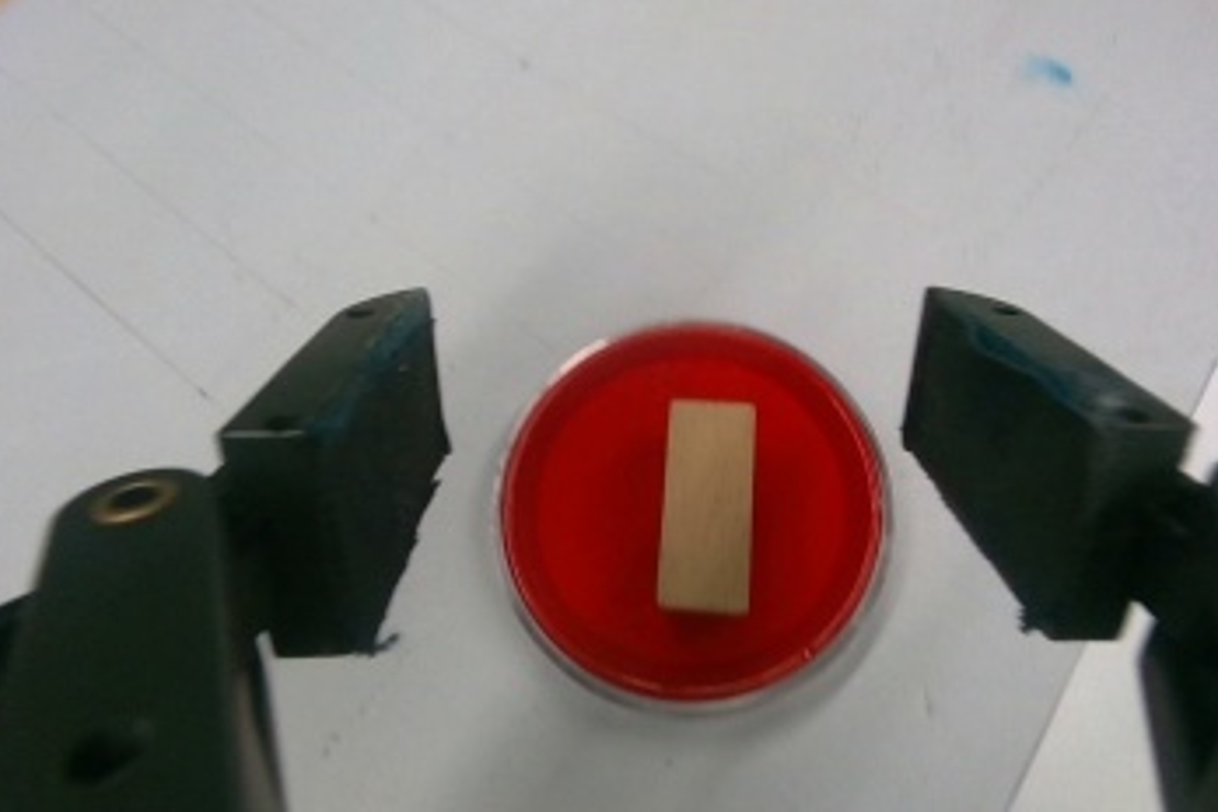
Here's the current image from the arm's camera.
Prompt: What's the distance from my viewpoint to the small wooden stamp block seen at 705,505? A rough figure will do. Tell me briefly.
Response: That's 5 inches.

Prompt: Tell me if the small wooden stamp block seen at 705,505 would slide into a 1.5 inches opening without touching the sides.
Response: Yes.

